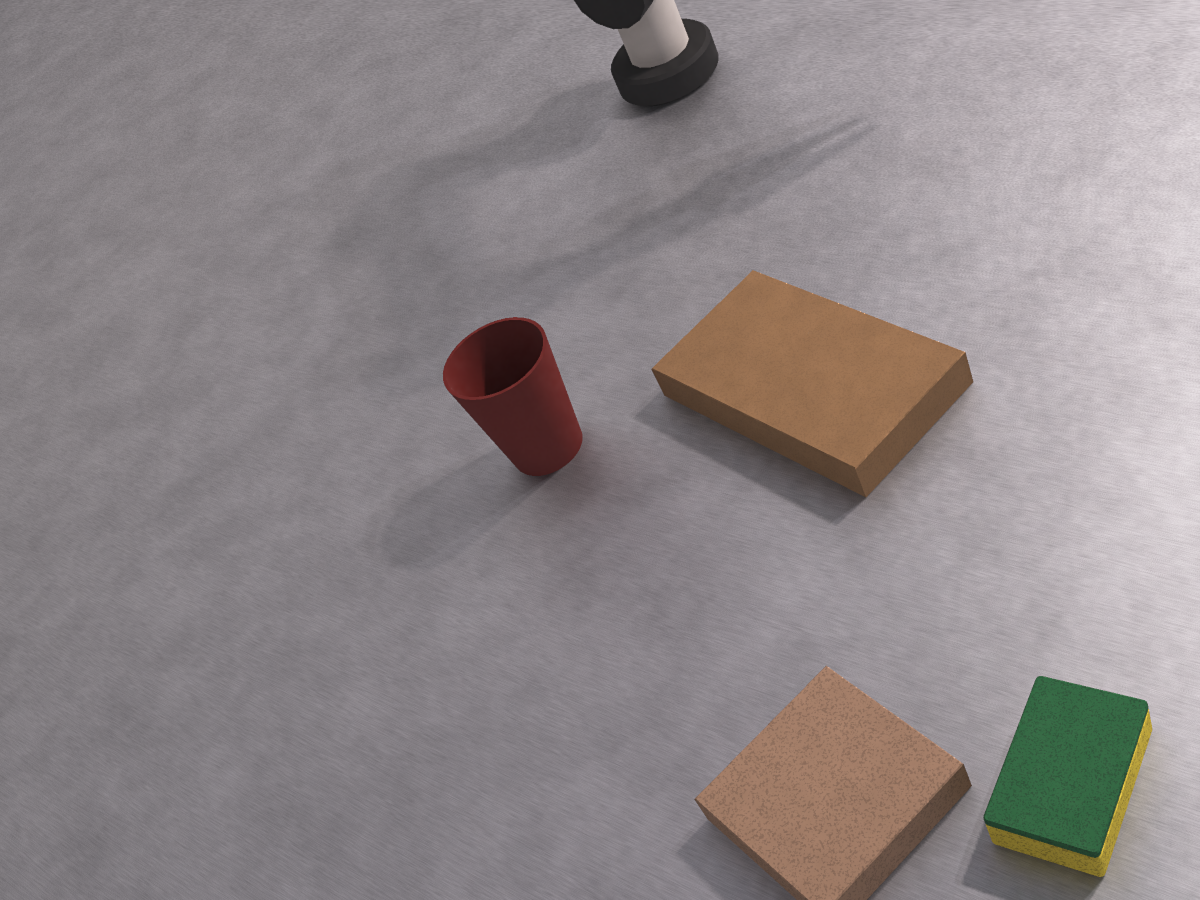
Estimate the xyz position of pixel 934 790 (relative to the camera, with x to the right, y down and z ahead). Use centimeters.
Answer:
(19.7, 20.0, 81.3)

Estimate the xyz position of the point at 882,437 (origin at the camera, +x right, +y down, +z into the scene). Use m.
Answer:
(0.204, -0.009, 1.001)

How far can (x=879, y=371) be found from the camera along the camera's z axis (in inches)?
41.17

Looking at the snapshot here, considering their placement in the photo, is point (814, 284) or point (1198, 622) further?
point (814, 284)

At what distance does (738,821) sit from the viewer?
0.848 m

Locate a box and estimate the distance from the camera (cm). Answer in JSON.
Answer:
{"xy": [814, 379], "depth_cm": 106.6}

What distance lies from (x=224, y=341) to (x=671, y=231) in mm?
507

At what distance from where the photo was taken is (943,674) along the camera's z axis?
35.22 inches

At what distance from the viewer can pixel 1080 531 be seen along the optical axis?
92.7 centimetres

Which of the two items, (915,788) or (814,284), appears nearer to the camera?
(915,788)

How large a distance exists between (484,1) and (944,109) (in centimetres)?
74.1

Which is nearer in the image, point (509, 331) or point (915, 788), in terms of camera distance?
point (915, 788)

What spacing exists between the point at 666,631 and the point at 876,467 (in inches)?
7.63

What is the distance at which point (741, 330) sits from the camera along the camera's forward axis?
1.134m

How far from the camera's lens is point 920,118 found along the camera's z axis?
1289 mm

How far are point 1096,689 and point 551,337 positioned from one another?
623 millimetres

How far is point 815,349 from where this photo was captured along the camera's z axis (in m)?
1.087

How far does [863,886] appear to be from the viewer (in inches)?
31.68
